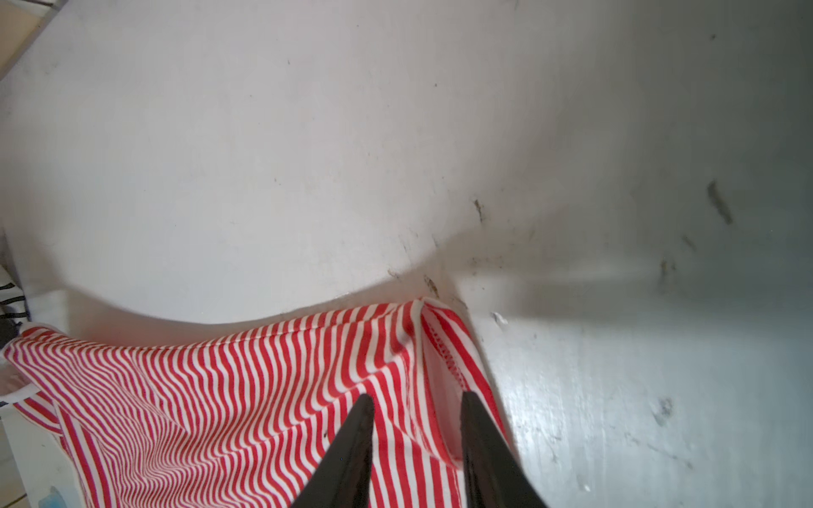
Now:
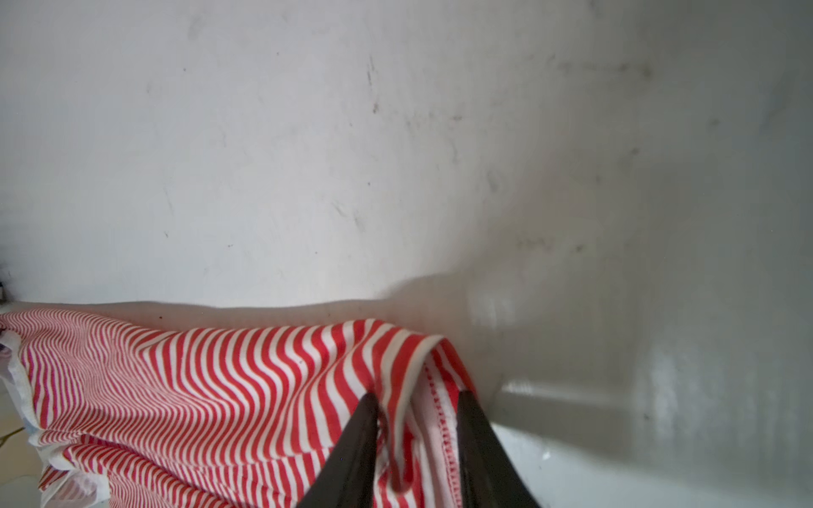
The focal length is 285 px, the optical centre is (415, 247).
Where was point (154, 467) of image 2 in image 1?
out of view
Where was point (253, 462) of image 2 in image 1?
out of view
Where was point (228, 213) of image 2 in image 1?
hidden
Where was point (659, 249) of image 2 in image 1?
out of view
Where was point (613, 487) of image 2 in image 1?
out of view
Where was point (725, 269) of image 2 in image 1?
out of view
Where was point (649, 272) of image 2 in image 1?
out of view
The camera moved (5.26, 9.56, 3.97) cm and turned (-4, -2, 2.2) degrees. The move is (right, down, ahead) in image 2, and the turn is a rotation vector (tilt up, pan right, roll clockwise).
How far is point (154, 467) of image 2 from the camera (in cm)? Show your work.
In image 1: out of view, so can't triangulate
Depth ≈ 21.4 cm
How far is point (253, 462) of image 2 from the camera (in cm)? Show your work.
In image 1: out of view, so can't triangulate
Depth ≈ 14.5 cm
